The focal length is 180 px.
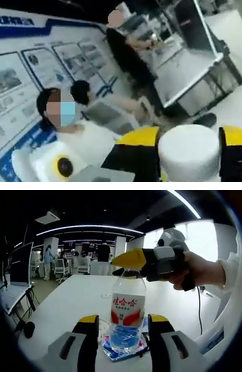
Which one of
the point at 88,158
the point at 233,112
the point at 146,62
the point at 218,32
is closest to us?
the point at 233,112

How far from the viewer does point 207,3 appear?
13.764ft

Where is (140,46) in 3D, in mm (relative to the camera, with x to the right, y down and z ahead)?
(282, -666, 2584)

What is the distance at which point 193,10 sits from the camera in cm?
52.1

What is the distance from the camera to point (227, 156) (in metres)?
0.072

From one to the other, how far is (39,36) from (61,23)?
1.100m

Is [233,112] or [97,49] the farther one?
[97,49]

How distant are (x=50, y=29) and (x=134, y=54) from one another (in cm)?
169.8

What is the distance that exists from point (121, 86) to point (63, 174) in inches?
167.70

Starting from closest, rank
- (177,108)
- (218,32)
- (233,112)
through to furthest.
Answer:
(233,112) < (218,32) < (177,108)

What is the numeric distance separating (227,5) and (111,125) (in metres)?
4.582

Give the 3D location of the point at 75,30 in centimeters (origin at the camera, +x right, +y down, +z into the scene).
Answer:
(-116.4, -135.6, 405.4)

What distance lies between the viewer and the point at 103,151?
3.023ft

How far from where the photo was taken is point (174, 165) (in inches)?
3.53

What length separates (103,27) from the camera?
19.320ft

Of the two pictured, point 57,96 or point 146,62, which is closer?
point 57,96

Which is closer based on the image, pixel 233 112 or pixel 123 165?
pixel 123 165

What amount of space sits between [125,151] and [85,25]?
5.191 m

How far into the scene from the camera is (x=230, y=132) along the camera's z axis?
90 millimetres

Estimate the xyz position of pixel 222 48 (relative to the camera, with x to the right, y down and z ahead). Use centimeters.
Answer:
(40.8, -16.7, 62.5)

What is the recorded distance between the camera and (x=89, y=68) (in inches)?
144.61

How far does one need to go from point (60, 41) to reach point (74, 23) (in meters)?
1.332

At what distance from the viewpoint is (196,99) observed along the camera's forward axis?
6.457 feet
